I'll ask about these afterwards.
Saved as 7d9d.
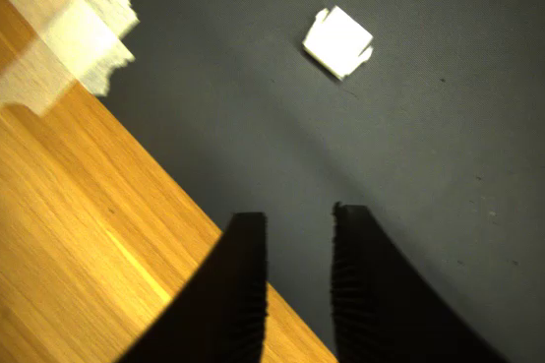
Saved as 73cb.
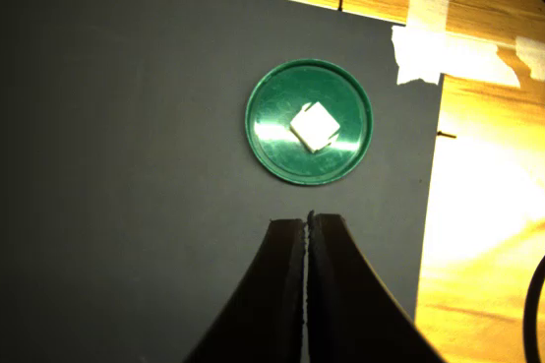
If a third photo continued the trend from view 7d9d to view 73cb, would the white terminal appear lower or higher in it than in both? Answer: lower
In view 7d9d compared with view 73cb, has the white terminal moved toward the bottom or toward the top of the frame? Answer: toward the top
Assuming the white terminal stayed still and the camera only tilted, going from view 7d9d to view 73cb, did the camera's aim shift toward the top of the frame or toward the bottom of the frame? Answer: toward the top of the frame
